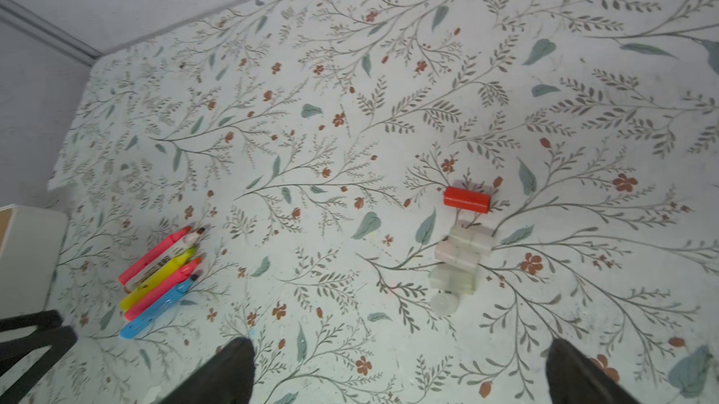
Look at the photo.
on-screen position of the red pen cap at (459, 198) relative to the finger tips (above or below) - Above.
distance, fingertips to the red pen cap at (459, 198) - 17.5 centimetres.
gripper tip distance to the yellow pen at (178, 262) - 37.9 centimetres.
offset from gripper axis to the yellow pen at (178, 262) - 26.5 centimetres to the left / 15.3 centimetres down.
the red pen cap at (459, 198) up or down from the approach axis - Down.
